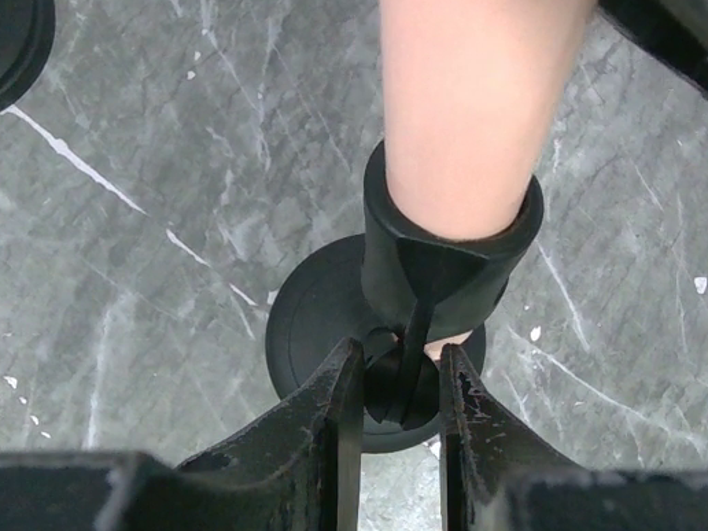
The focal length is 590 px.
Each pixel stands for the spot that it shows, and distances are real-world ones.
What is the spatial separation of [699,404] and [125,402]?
312 millimetres

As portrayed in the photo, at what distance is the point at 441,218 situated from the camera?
125 millimetres

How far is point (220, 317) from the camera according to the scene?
0.310 meters

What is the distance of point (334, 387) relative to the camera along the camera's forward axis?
0.107 metres

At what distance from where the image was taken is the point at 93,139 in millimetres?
314

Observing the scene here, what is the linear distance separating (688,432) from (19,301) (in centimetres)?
36.2

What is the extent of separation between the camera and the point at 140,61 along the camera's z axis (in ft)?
1.042

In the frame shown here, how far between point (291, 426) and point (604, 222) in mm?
281

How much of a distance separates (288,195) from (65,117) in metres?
0.114

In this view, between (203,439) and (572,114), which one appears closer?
(203,439)

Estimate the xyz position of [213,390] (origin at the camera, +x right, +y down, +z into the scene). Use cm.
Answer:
(-7.0, 6.3, 30.8)

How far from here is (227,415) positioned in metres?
0.307

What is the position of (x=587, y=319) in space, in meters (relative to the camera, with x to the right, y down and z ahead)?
(0.132, 0.030, 0.320)

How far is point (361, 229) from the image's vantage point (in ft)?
1.042

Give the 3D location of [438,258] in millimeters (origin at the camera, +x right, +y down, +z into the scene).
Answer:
(19, -1, 128)

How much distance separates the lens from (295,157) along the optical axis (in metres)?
0.318

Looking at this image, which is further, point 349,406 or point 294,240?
point 294,240

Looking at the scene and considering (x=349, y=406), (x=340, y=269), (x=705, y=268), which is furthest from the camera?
(x=705, y=268)

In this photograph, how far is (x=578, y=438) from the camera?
1.033 ft

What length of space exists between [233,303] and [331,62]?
0.137 meters

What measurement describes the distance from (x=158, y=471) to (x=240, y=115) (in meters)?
0.299

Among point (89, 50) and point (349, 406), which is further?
point (89, 50)

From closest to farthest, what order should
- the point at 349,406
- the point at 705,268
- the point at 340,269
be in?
the point at 349,406, the point at 340,269, the point at 705,268
